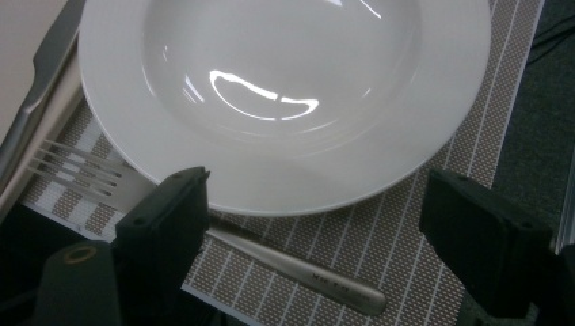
> How far off is pixel [193, 128] from whoever took this picture? Use a full sentence.
Pixel [193, 128] is at a depth of 0.152 m.
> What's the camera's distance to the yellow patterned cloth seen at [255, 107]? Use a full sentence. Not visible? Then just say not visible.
not visible
> Give a pixel on the fork, and its distance along the optical axis in m. Not visible? Then just say not visible.
[292, 268], 0.146 m
> Between pixel [528, 251] and pixel [514, 18], what's closest to the camera? Use a full sentence.
In this photo, of pixel [528, 251] and pixel [514, 18], the one closer to the camera is pixel [528, 251].
> How far is the knife from where the picture was taken? Use a full sentence. Not visible? Then just say not visible.
The camera sees the knife at a depth of 0.181 m.
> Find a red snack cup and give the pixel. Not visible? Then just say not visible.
not visible
